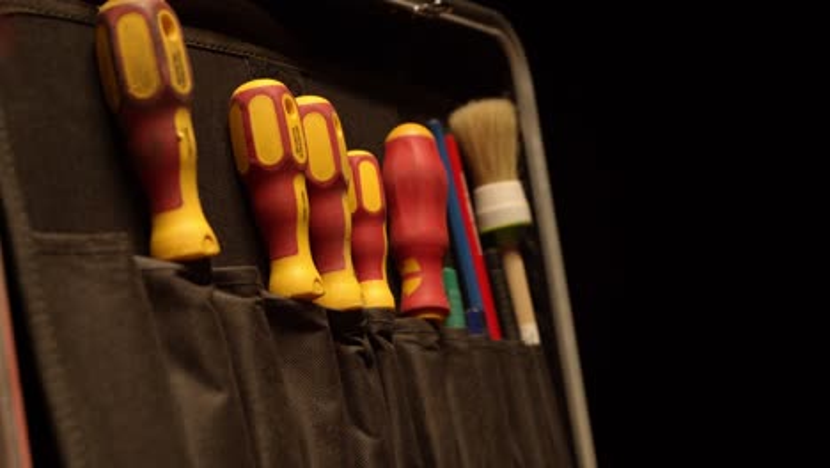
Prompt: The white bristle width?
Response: approx. 3.3 cm

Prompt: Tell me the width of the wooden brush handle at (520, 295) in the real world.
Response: approx. 1.0 cm

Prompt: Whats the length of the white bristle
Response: approx. 4.9 cm

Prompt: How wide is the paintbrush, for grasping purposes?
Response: approx. 2.8 cm

